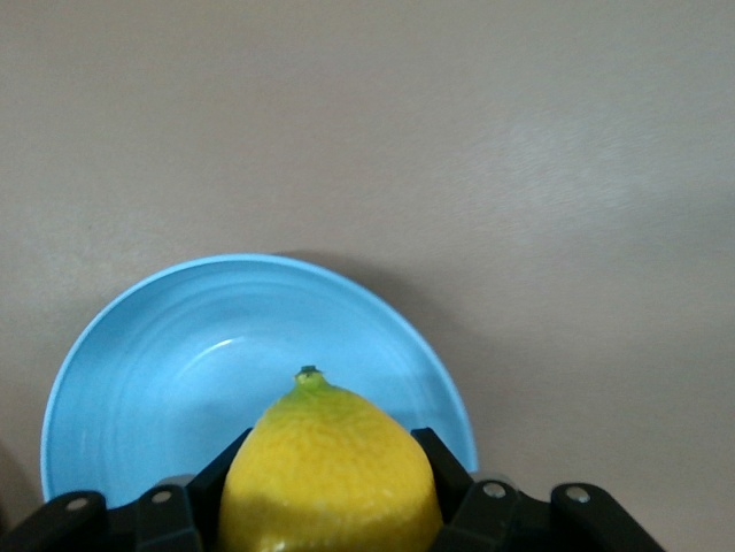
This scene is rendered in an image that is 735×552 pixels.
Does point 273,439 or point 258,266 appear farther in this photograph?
point 258,266

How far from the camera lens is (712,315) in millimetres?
198

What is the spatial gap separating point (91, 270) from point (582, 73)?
9.96 inches

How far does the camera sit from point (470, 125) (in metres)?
0.20

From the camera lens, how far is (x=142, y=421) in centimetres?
21.6

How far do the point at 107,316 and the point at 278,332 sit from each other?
75 millimetres

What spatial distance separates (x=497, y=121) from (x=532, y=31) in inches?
1.63

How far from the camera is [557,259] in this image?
202 mm

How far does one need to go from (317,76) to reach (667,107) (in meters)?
0.16

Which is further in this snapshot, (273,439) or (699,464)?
(699,464)

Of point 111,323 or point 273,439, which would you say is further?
point 111,323

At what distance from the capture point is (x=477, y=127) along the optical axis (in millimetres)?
201

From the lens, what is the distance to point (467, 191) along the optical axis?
0.669 feet

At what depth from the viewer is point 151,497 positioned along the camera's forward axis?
10.4cm

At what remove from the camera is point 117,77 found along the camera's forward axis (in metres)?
0.21

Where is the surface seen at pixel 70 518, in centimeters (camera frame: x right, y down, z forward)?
(-6.8, 5.4, 9.9)

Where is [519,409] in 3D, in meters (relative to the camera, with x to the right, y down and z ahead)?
(0.071, 0.062, 0.209)

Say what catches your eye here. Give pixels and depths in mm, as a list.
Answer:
- lemon (327, 472): 105 mm
- blue plate (173, 358): 213 mm
